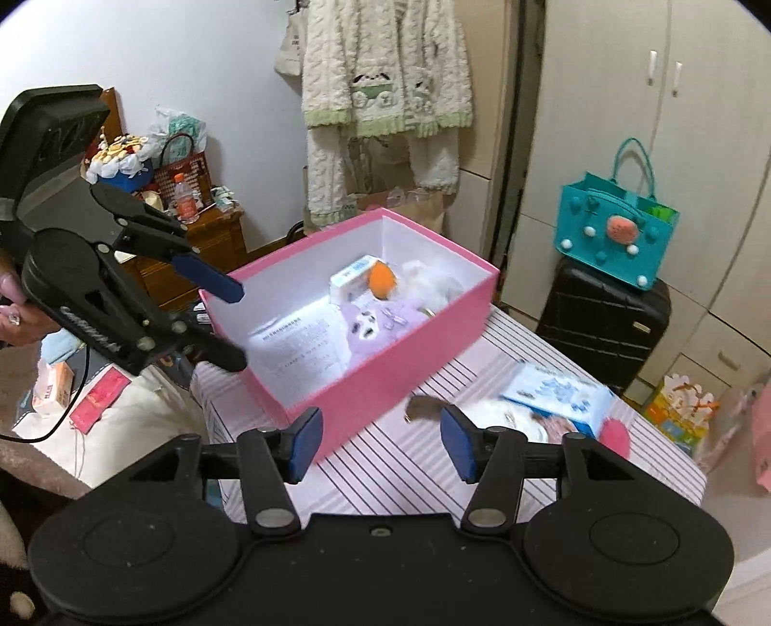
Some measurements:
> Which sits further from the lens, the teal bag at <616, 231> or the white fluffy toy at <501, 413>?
The teal bag
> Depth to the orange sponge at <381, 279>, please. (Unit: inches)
19.5 in
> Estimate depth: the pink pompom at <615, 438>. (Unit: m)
0.305 m
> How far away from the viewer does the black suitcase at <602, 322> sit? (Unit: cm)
81.8 cm
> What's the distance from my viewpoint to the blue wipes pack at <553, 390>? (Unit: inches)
14.4 in
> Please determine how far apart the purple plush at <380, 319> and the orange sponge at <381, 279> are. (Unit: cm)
9.4 cm
